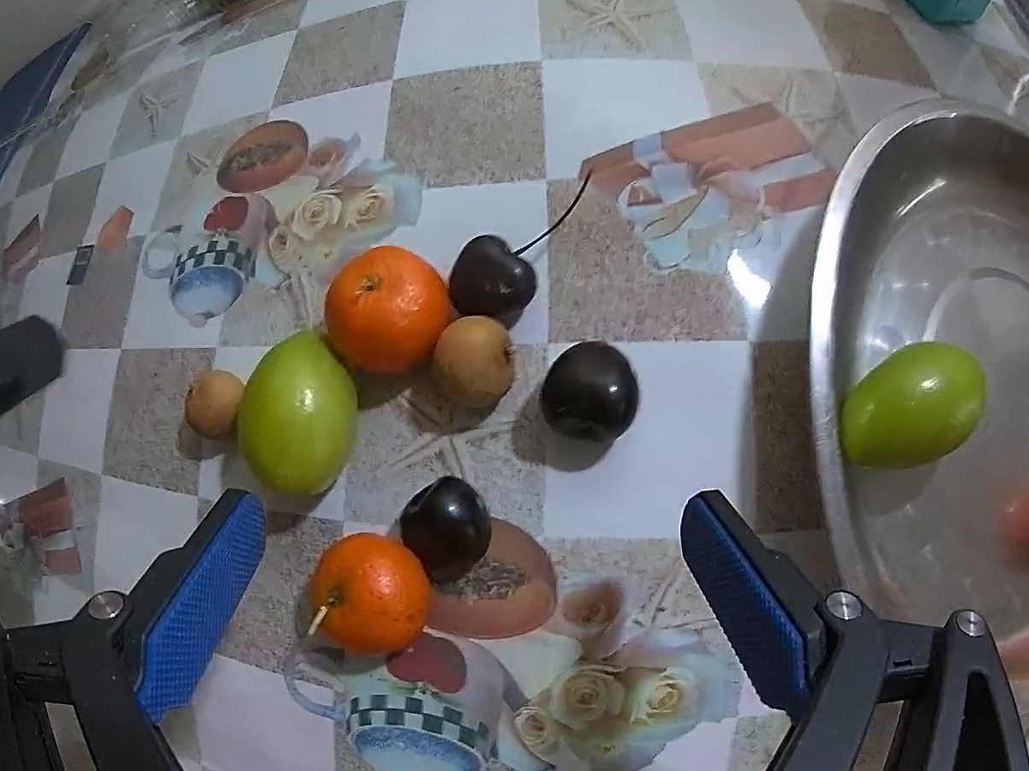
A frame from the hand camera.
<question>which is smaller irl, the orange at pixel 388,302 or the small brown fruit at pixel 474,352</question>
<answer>small brown fruit</answer>
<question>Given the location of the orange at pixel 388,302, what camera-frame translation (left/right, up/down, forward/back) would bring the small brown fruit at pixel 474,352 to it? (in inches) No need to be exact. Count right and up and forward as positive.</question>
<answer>(-1, 1, 0)</answer>
